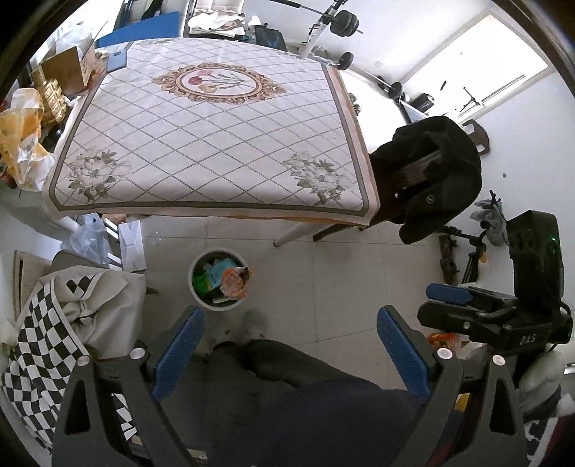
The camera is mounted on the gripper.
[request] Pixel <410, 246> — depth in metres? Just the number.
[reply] 1.59
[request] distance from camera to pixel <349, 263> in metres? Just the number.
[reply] 1.34
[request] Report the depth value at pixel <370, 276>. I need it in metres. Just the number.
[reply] 1.38
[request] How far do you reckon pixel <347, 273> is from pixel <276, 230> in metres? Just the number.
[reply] 0.51
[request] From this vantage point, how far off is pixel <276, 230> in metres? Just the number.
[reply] 1.20
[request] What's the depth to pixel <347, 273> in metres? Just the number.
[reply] 1.31
